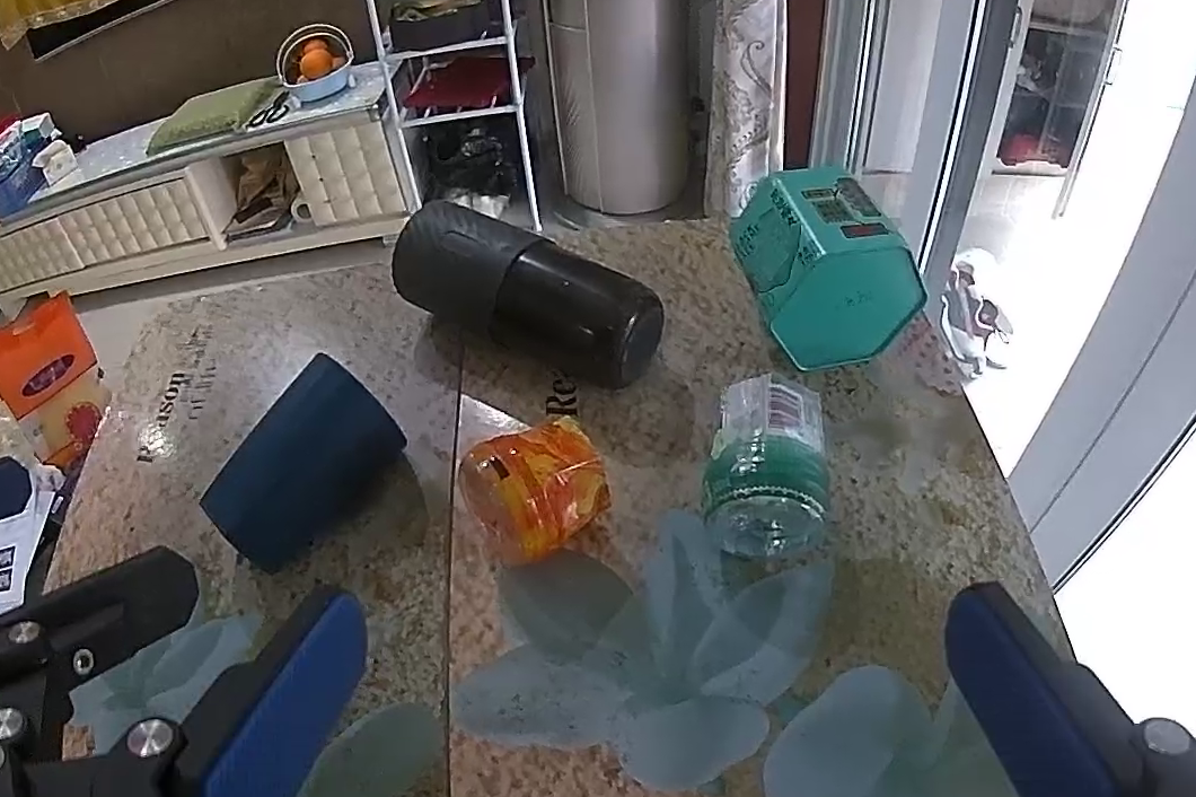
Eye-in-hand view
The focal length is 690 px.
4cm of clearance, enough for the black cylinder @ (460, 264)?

no

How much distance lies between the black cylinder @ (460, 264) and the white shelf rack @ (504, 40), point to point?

123.6cm

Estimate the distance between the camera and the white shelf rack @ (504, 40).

140.0cm

